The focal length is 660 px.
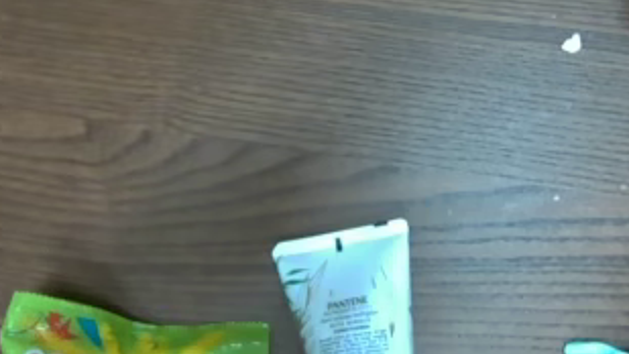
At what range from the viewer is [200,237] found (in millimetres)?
390

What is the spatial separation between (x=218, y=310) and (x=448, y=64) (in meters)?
0.196

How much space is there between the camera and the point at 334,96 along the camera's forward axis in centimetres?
38.7

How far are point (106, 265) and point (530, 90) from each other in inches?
10.54

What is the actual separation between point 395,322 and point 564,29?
0.194 meters

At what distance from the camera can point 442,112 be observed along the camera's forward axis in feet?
1.252

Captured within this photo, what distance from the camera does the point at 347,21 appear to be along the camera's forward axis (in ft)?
1.276

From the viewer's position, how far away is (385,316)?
0.353 metres

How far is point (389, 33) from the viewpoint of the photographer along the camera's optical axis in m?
0.386

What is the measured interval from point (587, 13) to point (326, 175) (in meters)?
0.179

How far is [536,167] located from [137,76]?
0.241 meters

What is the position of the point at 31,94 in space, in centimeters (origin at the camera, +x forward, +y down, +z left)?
(40.3, -5.0, 17.2)

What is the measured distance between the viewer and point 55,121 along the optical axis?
401 mm

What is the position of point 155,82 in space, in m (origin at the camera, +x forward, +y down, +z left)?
(0.397, -0.057, 0.095)

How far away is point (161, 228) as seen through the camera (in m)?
0.393

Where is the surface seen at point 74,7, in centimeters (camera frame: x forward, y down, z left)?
(40.3, -10.4, 14.7)

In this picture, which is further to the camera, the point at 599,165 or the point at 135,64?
the point at 135,64

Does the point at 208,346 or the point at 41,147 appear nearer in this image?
the point at 208,346

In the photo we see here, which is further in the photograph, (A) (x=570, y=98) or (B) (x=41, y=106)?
(B) (x=41, y=106)

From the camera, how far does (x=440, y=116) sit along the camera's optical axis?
15.02 inches

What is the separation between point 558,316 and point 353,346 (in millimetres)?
121
